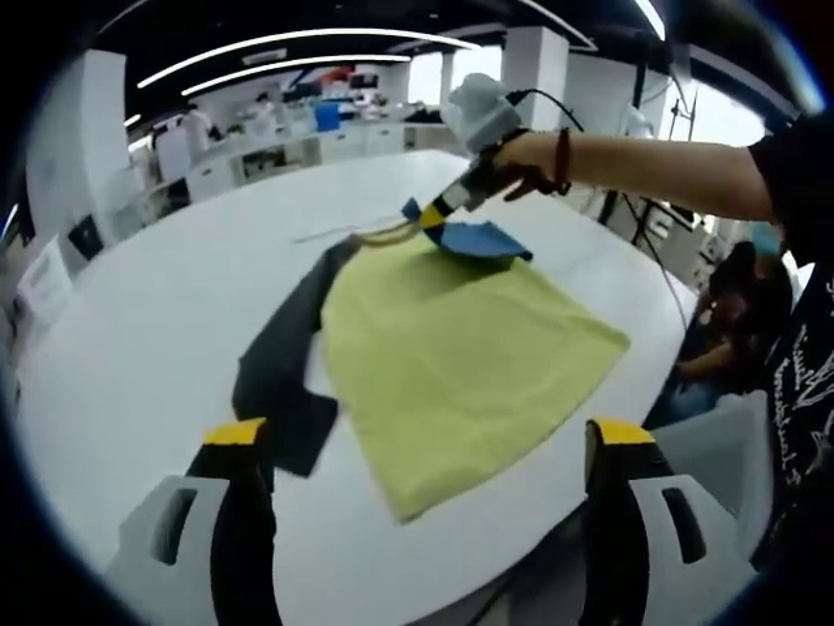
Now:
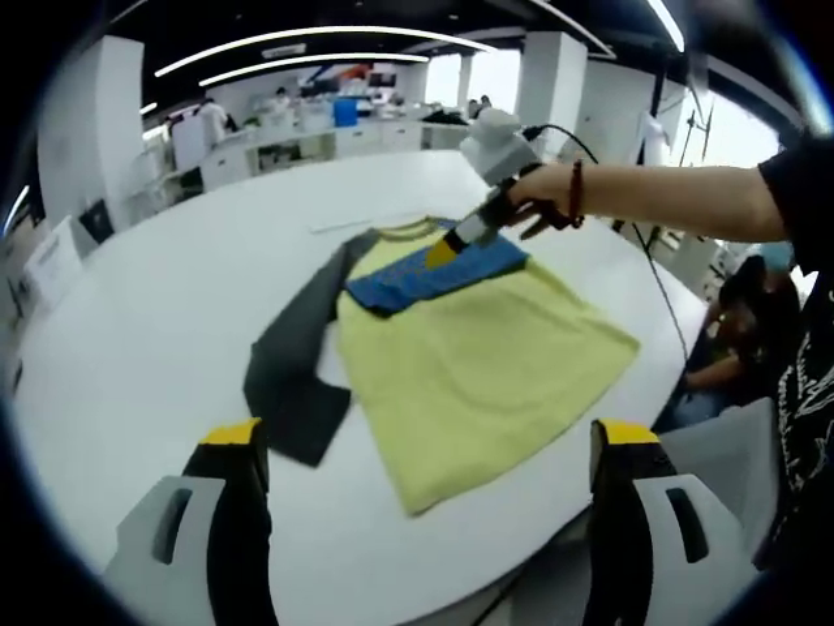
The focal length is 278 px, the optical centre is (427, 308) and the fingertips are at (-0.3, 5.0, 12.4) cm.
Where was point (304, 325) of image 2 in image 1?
[289, 336]
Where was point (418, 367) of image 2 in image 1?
[404, 373]
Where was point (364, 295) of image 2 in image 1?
[348, 303]
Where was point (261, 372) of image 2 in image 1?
[249, 386]
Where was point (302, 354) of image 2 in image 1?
[289, 365]
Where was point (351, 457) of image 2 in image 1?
[340, 466]
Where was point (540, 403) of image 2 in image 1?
[528, 404]
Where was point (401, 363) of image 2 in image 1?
[387, 370]
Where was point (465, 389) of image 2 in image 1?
[453, 393]
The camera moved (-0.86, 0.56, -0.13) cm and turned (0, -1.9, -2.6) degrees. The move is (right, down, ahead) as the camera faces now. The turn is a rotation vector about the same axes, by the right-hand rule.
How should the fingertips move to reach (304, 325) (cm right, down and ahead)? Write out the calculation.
In image 1: (289, 336)
Lens distortion: small
With the camera's turn undone = (289, 336) rotated by (0, 1.9, 2.6) degrees = (299, 330)
Shift in x = 299 − 304 = -5 px, too small to triangulate
Depth by eye ≈ 30.3 cm
Right of the camera ≈ -14.4 cm
Down from the camera ≈ 2.0 cm
From the fingertips = (right, down, depth) − fingertips = (-14.4, 2.0, 30.3) − (-0.3, 5.0, 12.4) = (-14.1, -3.0, 17.9) cm
Would the fingertips close on that exact spot? no
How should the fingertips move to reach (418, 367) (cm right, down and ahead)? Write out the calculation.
In image 1: (404, 373)
Lens distortion: small
With the camera's turn undone = (404, 373) rotated by (0, 1.9, 2.6) degrees = (410, 372)
Shift in x = 410 − 418 = -8 px, too small to triangulate
Depth by eye ≈ 28.3 cm
Right of the camera = (x − centre x) × depth / focal length = (418 − 427) × 28.3 / 278 = -0.9 cm
Down from the camera = (y − centre y) × depth / focal length = (367 − 308) × 28.3 / 278 = 6.0 cm
From the fingertips = (right, down, depth) − fingertips = (-0.9, 6.0, 28.3) − (-0.3, 5.0, 12.4) = (-0.6, 1.0, 15.9) cm
Would the fingertips close on that exact spot? no
